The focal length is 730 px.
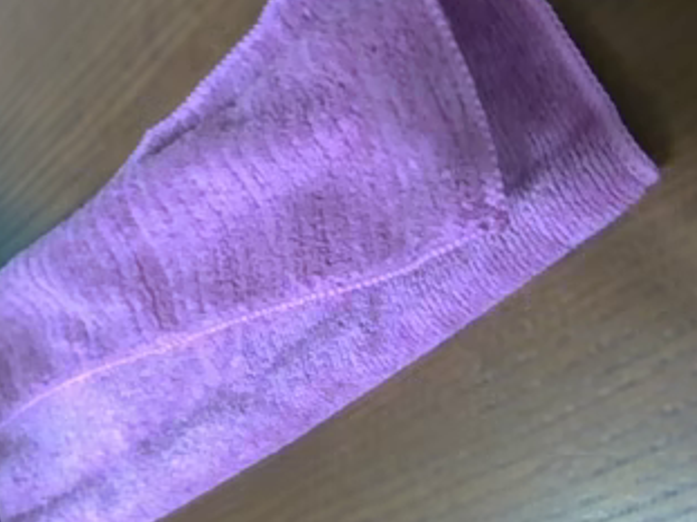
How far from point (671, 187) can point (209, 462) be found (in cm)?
16.6

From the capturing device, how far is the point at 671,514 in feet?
0.57

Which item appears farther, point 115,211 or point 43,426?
point 43,426

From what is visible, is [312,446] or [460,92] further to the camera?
[312,446]

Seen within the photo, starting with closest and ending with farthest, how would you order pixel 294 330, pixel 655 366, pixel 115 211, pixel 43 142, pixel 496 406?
pixel 655 366 < pixel 496 406 < pixel 294 330 < pixel 115 211 < pixel 43 142

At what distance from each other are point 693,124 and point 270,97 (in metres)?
0.12

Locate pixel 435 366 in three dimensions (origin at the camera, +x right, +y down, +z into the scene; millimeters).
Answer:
(25, 30, 207)

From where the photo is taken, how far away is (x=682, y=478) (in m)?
0.17

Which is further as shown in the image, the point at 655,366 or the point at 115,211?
the point at 115,211

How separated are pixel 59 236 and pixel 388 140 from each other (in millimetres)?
138

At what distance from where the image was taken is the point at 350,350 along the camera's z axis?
0.21 m

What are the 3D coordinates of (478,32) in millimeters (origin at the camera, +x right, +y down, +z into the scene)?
(32, -57, 182)

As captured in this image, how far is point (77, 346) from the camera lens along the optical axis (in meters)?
0.27

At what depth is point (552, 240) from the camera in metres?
0.18

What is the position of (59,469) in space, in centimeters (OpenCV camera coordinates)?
(-11.5, 8.3, 28.6)

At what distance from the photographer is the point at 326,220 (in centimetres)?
21.2

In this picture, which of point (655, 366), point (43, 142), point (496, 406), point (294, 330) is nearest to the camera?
point (655, 366)

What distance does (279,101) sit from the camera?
21.7 cm

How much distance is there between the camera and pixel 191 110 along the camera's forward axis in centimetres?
24.9

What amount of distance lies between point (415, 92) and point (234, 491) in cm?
14.9

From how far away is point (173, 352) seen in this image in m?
0.25

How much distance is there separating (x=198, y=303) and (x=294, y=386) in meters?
0.04
